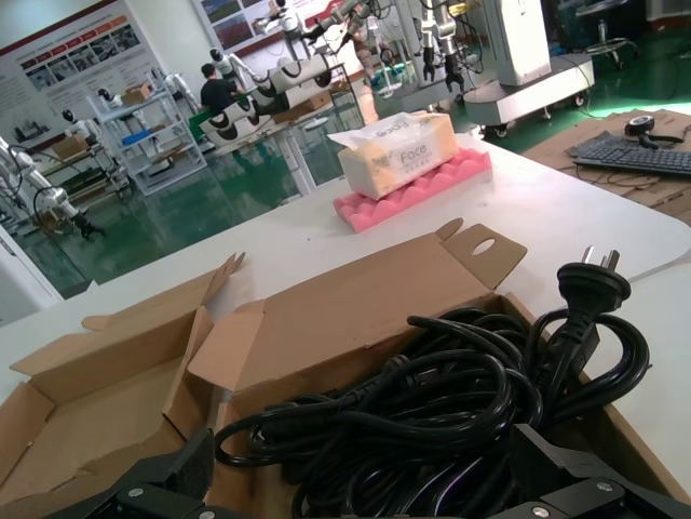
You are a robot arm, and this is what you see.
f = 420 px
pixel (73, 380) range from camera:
20 inches
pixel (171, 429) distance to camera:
14 inches
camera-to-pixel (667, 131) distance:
49 inches
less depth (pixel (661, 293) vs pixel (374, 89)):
Pixel (661, 293)
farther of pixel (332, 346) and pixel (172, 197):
Pixel (172, 197)
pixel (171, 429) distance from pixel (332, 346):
6 inches
